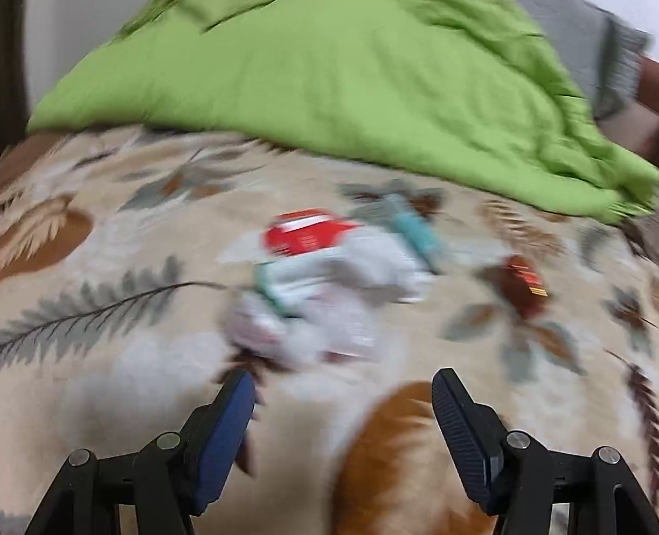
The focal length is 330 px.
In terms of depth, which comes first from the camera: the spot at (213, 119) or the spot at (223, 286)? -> spot at (223, 286)
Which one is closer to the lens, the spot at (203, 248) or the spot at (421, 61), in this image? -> spot at (203, 248)
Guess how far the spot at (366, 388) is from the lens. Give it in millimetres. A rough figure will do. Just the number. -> 199
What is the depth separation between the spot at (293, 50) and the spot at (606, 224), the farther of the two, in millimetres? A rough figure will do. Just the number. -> 120
